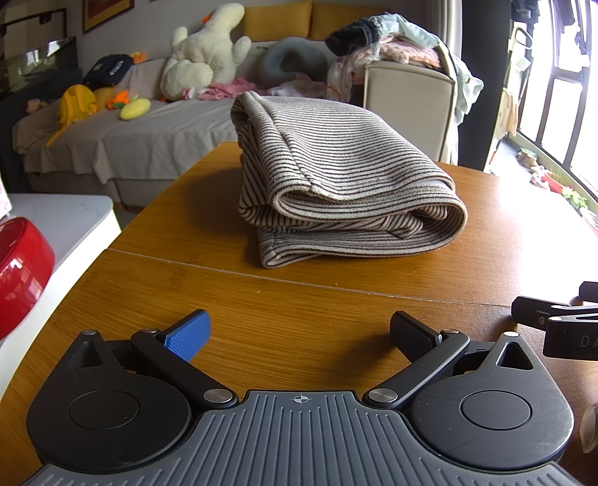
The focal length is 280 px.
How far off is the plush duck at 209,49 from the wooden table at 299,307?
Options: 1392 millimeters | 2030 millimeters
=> 1392 millimeters
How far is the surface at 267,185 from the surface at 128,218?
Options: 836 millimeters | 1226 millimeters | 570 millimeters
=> 1226 millimeters
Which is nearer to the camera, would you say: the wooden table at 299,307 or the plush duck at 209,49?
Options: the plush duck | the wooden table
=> the wooden table
